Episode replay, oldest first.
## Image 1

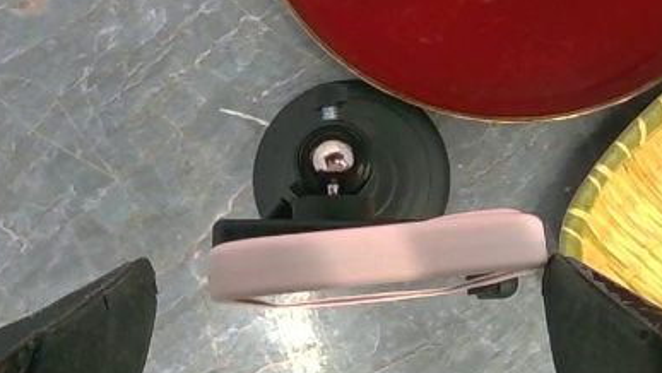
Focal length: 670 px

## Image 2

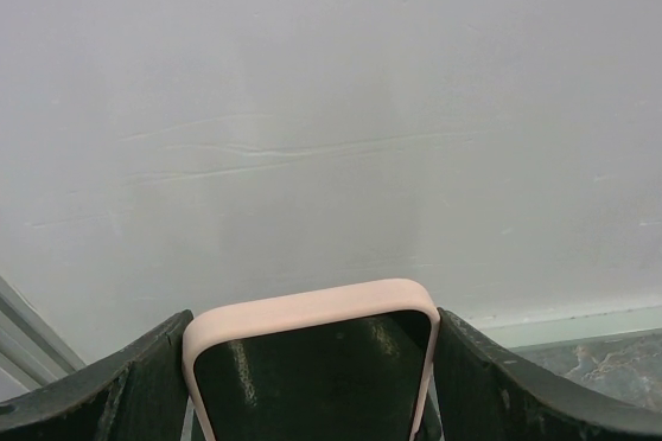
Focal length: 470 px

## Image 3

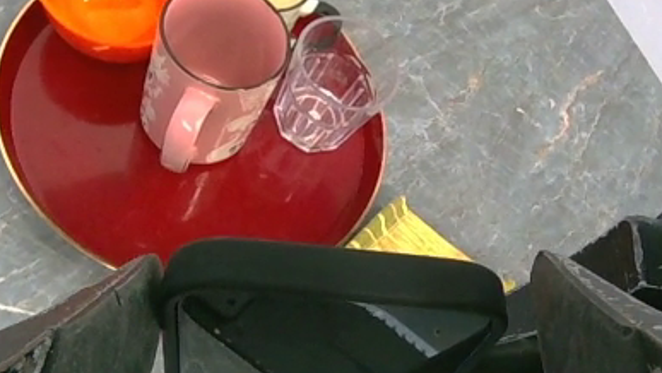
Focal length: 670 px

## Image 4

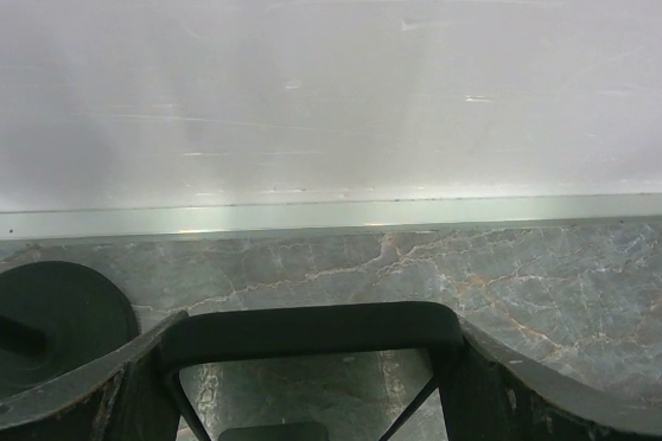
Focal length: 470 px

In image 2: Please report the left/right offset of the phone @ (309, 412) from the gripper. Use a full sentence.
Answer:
The sideways correction needed to align the end effector with the phone @ (309, 412) is 0.1 inches to the left.
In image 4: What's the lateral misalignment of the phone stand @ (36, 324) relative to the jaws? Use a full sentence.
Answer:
The lateral shift required before the jaws line up with the phone stand @ (36, 324) is 6.8 inches to the left.
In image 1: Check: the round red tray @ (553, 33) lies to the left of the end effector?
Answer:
No.
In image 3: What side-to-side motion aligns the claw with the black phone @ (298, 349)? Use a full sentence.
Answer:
With respect to the gripper tips, the lateral displacement of the black phone @ (298, 349) is 0.5 inches to the left.
